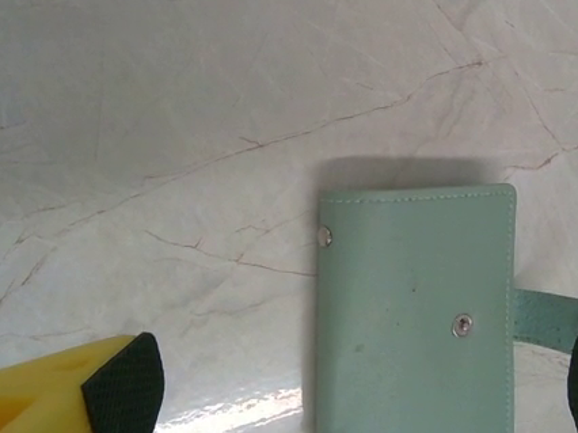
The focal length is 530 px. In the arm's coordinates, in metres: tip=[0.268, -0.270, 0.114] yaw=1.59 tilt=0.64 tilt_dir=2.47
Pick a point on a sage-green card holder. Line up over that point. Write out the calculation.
Sage-green card holder: pixel (421, 311)
Where the gripper would land: (240, 275)
Offset right in the picture ≈ 0.060 m
Offset up in the picture ≈ -0.015 m
Picture right, in the arm's axes = (cos(yaw), sin(yaw)) = (cos(1.59), sin(1.59)) = (-0.019, 1.000)
Picture up, in the arm's axes = (-sin(yaw), cos(yaw)) = (-1.000, -0.019)
Move = offset right * picture right + offset up * picture up = 0.060 * (-0.019, 1.000) + (-0.015) * (-1.000, -0.019) = (0.014, 0.060) m
New position = tip + move = (0.268, -0.270) + (0.014, 0.060) = (0.282, -0.210) m
Length of the move = sqrt(0.014^2 + 0.060^2) = 0.062 m
Already lined up (within 0.02 m)? 0.062 >= 0.02, so no
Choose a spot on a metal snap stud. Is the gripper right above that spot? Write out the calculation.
Metal snap stud: pixel (464, 323)
Where the gripper would land: (240, 275)
Offset right in the picture ≈ 0.079 m
Offset up in the picture ≈ -0.022 m
Picture right, in the arm's axes = (cos(yaw), sin(yaw)) = (cos(1.59), sin(1.59)) = (-0.019, 1.000)
Picture up, in the arm's axes = (-sin(yaw), cos(yaw)) = (-1.000, -0.019)
Move = offset right * picture right + offset up * picture up = 0.079 * (-0.019, 1.000) + (-0.022) * (-1.000, -0.019) = (0.020, 0.079) m
New position = tip + move = (0.268, -0.270) + (0.020, 0.079) = (0.288, -0.191) m
Length of the move = sqrt(0.020^2 + 0.079^2) = 0.081 m
Lined up (within 0.02 m)? 0.081 >= 0.02, so no
